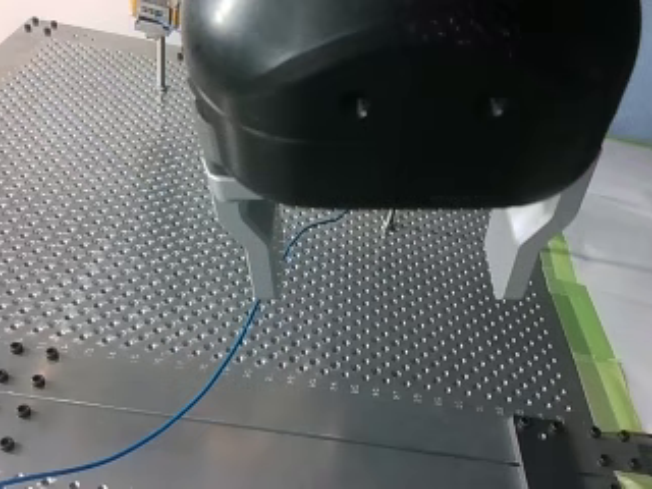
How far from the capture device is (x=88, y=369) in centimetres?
53.5

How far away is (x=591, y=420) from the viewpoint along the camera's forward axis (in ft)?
1.926

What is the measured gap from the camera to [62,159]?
759mm

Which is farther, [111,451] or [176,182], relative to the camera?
[176,182]

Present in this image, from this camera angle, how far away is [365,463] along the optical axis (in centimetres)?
51.0

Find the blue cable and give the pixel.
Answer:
[210, 386]

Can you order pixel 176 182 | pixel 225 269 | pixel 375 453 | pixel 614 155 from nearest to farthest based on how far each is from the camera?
pixel 375 453 → pixel 225 269 → pixel 176 182 → pixel 614 155

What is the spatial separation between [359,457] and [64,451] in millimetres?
232

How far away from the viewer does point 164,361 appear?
55.5cm

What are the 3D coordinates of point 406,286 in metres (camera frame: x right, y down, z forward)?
(0.091, 0.047, 0.692)

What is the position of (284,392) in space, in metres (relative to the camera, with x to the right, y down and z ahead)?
(-0.037, 0.132, 0.551)

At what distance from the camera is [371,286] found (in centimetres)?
68.2

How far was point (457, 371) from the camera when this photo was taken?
0.606 metres

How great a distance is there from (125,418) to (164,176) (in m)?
0.352

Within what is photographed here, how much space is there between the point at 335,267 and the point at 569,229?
36.4 cm

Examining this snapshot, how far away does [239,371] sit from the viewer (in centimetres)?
56.0

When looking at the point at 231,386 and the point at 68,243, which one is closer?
the point at 231,386

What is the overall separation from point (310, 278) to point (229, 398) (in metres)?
0.182
